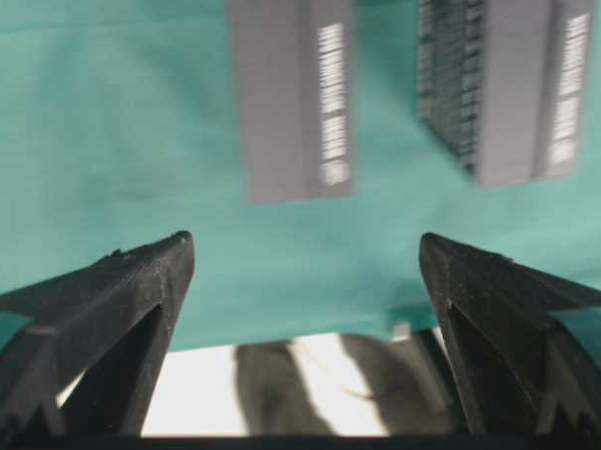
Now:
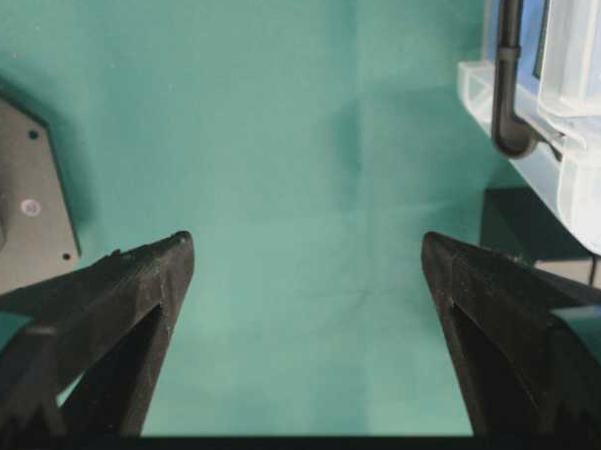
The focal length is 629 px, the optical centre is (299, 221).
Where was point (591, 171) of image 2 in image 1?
out of view
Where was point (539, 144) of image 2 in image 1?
out of view
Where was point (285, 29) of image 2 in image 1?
out of view
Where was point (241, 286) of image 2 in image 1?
out of view
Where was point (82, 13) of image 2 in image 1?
out of view
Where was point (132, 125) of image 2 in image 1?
out of view
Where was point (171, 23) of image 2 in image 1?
out of view
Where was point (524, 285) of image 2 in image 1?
on the gripper
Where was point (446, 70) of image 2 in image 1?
out of view
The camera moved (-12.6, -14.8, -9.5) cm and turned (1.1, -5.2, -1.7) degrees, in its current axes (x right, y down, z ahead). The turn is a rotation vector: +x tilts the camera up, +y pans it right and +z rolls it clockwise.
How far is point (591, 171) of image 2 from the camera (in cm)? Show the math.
Match in image 1: out of view, so can't triangulate
Depth by eye ≈ 22.3 cm
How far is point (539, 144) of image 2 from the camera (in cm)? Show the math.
Match in image 1: out of view, so can't triangulate
Depth by eye ≈ 29.4 cm
